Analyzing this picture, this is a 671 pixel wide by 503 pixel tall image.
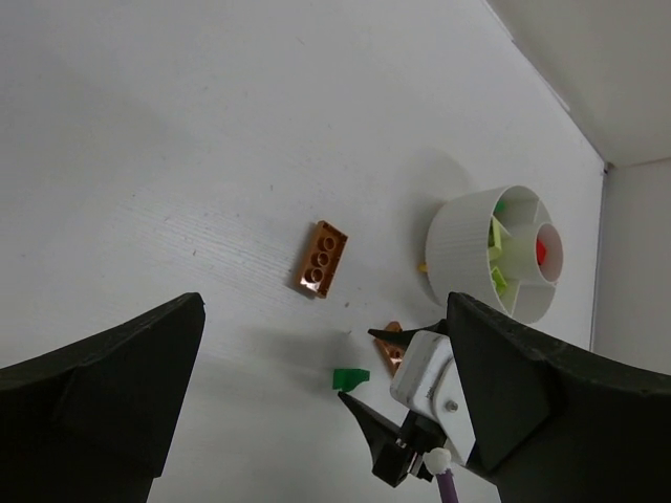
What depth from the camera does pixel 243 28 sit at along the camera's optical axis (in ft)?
1.135

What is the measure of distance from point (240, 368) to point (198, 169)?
15.9 cm

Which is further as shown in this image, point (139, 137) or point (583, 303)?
point (583, 303)

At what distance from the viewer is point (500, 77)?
1.977 feet

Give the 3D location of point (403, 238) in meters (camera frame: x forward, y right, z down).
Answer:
(0.450, 0.071, -0.021)

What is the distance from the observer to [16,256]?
0.797ft

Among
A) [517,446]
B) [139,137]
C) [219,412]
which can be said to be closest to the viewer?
[517,446]

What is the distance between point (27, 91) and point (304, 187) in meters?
0.207

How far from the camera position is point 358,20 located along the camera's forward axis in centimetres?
43.0

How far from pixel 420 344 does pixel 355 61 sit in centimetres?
32.3

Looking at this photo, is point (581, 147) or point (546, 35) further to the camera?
point (581, 147)

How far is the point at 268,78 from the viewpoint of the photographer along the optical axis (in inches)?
14.10

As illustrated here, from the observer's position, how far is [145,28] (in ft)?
0.972

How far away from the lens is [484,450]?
11.4 centimetres

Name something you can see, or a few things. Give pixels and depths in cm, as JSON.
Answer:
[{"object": "tub", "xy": [461, 247], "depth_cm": 40.4}]

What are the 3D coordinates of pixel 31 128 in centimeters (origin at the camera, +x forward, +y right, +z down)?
(25.1, -19.0, -8.0)

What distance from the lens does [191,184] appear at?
311 millimetres
